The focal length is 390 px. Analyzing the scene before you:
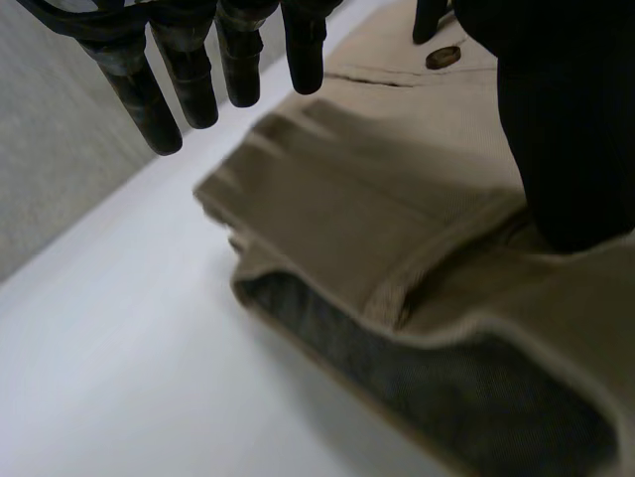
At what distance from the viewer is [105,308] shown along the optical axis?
28.8 centimetres

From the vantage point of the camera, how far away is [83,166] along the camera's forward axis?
1.828 ft

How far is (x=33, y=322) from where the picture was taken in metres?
0.35

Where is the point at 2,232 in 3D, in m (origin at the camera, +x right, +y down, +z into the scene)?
(-0.427, -0.013, 0.521)

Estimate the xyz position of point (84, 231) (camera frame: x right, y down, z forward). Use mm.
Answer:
(-303, -14, 502)

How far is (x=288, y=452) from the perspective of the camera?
139 mm

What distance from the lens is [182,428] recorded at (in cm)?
16.6

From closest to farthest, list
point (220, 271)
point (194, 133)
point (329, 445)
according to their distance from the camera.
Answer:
point (329, 445) < point (220, 271) < point (194, 133)

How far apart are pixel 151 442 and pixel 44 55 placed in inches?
21.59

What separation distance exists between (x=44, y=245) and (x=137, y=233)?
278 millimetres

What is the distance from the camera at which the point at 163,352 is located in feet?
0.70

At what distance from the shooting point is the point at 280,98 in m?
0.47

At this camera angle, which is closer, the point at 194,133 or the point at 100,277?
the point at 100,277

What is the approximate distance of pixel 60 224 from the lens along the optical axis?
55.7cm

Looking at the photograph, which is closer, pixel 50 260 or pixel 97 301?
pixel 97 301

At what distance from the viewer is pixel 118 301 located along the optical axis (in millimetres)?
286

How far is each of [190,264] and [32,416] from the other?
0.419ft

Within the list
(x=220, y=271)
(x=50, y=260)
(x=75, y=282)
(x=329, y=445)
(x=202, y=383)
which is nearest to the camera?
(x=329, y=445)

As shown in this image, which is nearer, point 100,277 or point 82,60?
point 100,277

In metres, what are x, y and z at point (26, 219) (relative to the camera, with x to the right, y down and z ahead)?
(-0.404, -0.031, 0.533)

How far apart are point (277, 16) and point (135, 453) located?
691 mm

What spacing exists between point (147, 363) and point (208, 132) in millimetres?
399

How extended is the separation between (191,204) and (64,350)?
0.15 m
